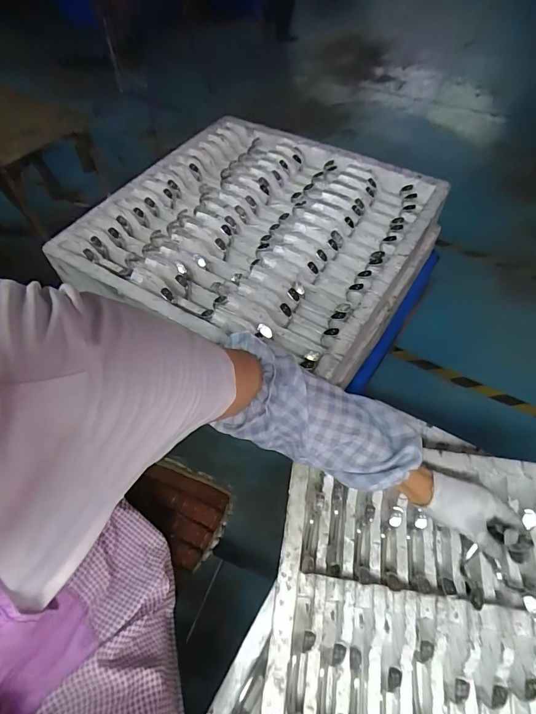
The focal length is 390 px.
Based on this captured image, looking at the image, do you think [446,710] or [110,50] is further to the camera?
[110,50]

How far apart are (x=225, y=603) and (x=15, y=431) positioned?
1.09 metres

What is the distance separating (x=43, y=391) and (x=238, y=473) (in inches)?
44.06

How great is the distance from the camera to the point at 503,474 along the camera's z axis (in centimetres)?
52.3

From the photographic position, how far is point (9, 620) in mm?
230

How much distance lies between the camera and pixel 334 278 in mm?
670

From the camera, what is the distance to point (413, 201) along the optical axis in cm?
75.8

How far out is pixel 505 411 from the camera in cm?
141.7

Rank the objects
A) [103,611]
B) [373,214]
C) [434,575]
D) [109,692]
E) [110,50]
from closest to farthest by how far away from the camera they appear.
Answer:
[109,692] → [103,611] → [434,575] → [373,214] → [110,50]

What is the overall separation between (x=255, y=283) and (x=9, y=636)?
19.65 inches

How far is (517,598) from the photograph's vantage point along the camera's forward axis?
0.46 m

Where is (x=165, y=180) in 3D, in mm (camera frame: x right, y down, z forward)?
(-207, -356, 779)

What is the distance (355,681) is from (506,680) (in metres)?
0.16

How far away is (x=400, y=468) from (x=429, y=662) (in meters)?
0.23

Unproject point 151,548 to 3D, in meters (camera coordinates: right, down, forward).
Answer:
(-0.141, 0.232, 0.470)

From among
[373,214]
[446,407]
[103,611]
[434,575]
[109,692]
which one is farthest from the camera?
[446,407]

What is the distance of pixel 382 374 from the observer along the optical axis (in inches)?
60.28

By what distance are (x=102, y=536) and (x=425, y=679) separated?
1.313 ft

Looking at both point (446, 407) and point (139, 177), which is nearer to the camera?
point (139, 177)

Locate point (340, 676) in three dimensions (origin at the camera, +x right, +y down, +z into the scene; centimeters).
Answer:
(8.2, 36.2, 43.8)

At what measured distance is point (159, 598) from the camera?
44.6 centimetres

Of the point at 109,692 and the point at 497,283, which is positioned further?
the point at 497,283

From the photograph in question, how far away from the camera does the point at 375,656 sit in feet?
1.46
